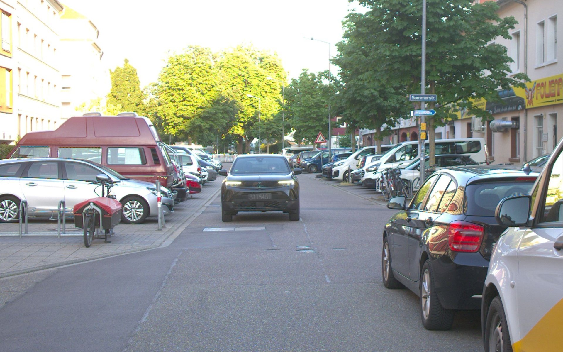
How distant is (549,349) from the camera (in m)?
5.11

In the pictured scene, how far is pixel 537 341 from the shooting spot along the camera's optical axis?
17.6 feet

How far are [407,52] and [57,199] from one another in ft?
46.7

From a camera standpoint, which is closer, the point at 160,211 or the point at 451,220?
the point at 451,220

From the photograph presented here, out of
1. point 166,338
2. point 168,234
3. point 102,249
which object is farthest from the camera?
point 168,234

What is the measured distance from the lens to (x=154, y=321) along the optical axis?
9.27 meters

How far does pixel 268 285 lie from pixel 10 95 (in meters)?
52.8

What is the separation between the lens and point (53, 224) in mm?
21400

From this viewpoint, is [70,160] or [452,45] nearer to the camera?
[70,160]

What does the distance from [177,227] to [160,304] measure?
1070 cm

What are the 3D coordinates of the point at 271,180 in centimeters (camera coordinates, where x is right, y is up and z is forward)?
(-18, -18, 2228)

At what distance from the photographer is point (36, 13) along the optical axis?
69.7 m

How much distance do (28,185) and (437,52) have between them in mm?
15178

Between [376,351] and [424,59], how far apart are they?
2681 cm

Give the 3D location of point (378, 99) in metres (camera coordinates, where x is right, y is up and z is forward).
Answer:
(4.59, 3.37, 46.77)

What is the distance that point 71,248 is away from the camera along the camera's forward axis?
16531mm

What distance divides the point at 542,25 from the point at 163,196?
2183cm

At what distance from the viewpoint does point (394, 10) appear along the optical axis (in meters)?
32.4

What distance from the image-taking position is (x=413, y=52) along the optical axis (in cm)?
3219

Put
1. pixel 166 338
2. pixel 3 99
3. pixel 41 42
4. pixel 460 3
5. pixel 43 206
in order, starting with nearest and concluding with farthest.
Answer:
pixel 166 338 → pixel 43 206 → pixel 460 3 → pixel 3 99 → pixel 41 42

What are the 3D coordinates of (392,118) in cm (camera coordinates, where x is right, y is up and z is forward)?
(552, 260, 4918)

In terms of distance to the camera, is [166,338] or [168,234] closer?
[166,338]

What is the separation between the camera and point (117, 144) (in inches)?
977
